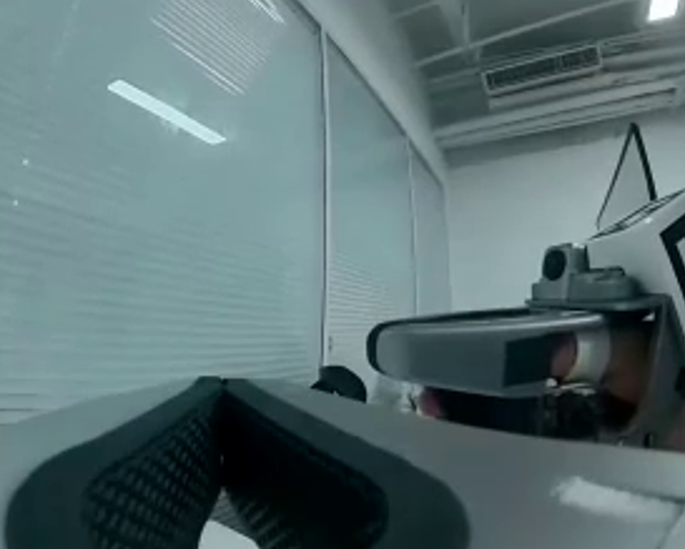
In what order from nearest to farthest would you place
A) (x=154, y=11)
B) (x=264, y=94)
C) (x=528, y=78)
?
(x=154, y=11) < (x=264, y=94) < (x=528, y=78)

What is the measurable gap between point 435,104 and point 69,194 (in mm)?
3483

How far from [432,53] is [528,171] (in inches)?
51.46

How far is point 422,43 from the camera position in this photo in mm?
2958

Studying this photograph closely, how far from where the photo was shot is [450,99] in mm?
3342

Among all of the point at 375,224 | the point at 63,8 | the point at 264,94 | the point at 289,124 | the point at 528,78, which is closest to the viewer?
the point at 63,8

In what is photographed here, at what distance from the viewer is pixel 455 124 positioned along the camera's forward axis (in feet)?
10.624

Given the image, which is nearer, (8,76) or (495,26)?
(8,76)

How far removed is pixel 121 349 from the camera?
57.7 centimetres

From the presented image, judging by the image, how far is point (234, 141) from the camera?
2.845ft

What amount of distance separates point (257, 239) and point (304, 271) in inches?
9.52

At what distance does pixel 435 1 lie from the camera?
2404 mm

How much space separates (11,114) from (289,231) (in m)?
0.779

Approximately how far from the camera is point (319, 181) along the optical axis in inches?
49.58

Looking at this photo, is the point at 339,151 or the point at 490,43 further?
the point at 490,43

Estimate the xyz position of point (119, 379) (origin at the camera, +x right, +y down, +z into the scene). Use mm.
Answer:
(-364, 196, 570)

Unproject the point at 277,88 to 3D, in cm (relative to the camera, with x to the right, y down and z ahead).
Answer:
(-17.6, -56.7, 106.5)

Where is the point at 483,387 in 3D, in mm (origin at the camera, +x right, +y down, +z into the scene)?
(61, 48, 169)

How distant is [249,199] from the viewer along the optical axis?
0.912m

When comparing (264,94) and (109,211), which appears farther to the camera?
(264,94)

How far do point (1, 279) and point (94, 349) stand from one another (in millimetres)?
194

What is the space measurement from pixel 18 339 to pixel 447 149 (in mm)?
3609

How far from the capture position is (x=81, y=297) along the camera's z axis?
19.93 inches
